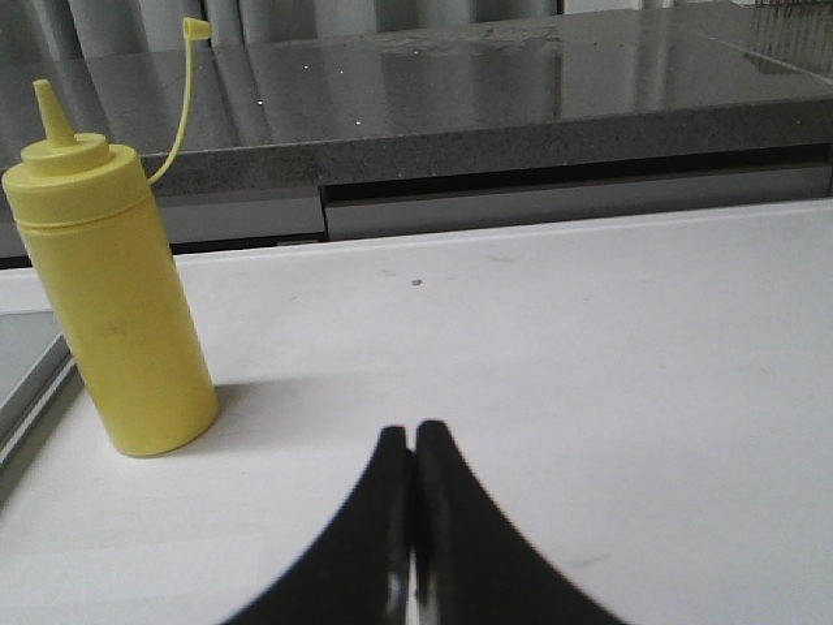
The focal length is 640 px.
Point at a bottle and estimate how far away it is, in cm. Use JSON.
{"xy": [80, 194], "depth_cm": 29.1}
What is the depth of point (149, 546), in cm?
31.4
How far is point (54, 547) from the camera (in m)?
0.318
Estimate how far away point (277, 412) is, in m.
0.394
